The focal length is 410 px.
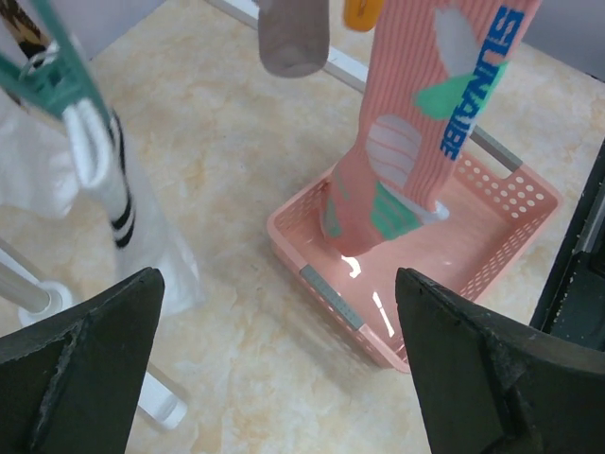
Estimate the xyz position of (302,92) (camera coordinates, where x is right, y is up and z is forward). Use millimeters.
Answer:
(0, 202, 614)

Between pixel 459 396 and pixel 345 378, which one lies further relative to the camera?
pixel 345 378

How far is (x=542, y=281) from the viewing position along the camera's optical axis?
536 millimetres

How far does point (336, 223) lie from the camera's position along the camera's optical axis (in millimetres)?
436

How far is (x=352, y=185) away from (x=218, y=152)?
26.2cm

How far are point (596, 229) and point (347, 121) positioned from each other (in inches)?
14.53

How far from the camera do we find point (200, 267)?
1.585 ft

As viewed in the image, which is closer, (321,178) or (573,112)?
(321,178)

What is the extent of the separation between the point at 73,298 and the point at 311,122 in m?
0.385

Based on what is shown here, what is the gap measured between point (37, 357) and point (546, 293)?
588 mm

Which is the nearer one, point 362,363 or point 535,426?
point 535,426

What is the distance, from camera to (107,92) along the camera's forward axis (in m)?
0.569

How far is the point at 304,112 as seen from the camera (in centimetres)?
60.0

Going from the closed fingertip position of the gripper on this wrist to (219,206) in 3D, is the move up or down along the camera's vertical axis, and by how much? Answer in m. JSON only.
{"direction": "up", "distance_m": 0.045}

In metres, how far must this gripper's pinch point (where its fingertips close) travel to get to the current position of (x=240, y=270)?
0.348

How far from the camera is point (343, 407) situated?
1.451ft

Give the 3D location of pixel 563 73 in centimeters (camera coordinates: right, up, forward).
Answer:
(43.2, 25.5, 69.9)

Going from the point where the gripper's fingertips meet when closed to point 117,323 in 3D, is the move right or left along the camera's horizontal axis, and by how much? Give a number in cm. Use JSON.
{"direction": "left", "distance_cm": 4.0}

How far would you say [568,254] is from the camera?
559 mm

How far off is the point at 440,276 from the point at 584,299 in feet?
0.608

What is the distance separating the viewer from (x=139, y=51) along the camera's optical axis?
0.607 meters

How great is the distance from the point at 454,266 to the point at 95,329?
49.3 cm

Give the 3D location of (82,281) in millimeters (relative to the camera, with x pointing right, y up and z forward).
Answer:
(-255, -63, 456)

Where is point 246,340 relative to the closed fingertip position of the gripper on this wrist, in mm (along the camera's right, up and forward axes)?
(-54, -109, 307)

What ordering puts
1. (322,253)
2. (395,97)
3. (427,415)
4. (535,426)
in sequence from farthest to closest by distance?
(322,253) > (395,97) > (427,415) > (535,426)

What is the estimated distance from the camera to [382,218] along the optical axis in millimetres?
343

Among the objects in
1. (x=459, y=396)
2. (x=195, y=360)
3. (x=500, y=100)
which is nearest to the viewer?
(x=459, y=396)
